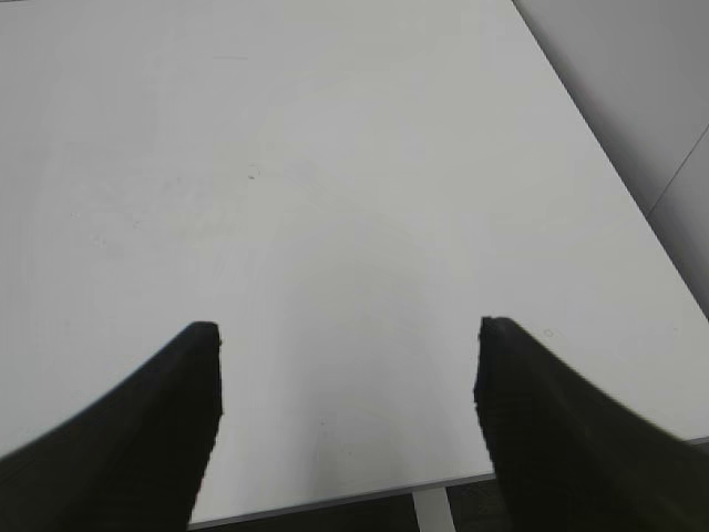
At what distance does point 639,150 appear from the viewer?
45.2 centimetres

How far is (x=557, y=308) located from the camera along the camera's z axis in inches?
14.31

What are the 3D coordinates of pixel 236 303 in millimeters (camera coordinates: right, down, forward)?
(-83, 39, 372)

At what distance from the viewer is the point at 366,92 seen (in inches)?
19.57

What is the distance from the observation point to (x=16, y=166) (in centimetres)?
44.4

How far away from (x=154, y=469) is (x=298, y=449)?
24.5cm

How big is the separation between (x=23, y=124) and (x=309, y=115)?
24.5cm

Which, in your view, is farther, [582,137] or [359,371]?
[582,137]

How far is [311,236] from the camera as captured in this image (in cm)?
40.4

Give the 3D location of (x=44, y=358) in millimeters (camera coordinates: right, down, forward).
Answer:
(-198, 71, 348)

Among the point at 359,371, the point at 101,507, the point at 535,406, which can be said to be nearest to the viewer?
the point at 101,507

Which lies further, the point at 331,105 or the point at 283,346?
the point at 331,105

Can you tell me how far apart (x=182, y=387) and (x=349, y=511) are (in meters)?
0.251

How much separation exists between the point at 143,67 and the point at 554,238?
0.400m

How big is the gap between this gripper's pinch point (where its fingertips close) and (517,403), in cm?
3.8

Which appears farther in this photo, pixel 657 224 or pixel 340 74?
pixel 340 74

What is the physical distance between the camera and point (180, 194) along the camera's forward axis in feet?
1.404

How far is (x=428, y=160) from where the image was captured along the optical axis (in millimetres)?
448

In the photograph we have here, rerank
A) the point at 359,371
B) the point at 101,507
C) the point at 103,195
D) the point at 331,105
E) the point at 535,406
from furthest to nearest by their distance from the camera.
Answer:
the point at 331,105 > the point at 103,195 > the point at 359,371 > the point at 535,406 > the point at 101,507

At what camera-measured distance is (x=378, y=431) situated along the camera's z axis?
319 mm

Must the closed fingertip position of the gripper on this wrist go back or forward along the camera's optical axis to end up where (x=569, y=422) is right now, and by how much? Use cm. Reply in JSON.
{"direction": "back", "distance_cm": 4.2}

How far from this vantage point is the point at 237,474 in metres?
0.307

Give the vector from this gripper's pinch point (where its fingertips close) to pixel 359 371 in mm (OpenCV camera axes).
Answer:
(2, 53, 220)

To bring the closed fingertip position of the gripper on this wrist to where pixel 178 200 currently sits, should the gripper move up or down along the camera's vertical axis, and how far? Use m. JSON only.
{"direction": "up", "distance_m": 0.062}

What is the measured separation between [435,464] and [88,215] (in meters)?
0.308

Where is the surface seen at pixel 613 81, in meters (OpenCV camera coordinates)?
(0.220, -0.142, 0.473)

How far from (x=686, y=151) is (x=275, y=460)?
1.176 feet
